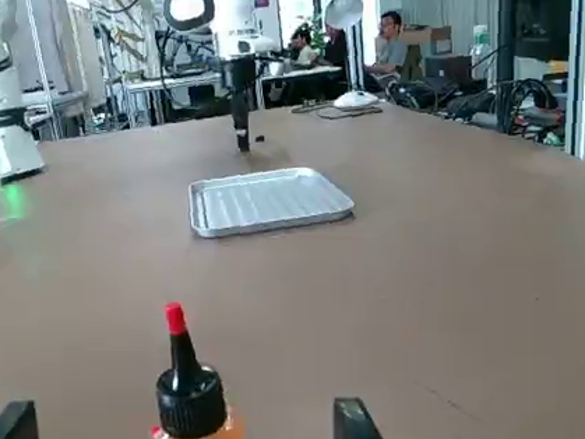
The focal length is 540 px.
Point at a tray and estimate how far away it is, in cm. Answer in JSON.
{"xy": [291, 197], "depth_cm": 74.6}
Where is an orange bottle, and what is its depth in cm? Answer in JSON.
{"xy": [200, 436], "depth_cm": 17.9}
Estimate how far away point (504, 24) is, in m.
1.40
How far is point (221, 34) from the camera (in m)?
1.07
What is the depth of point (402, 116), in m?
1.34
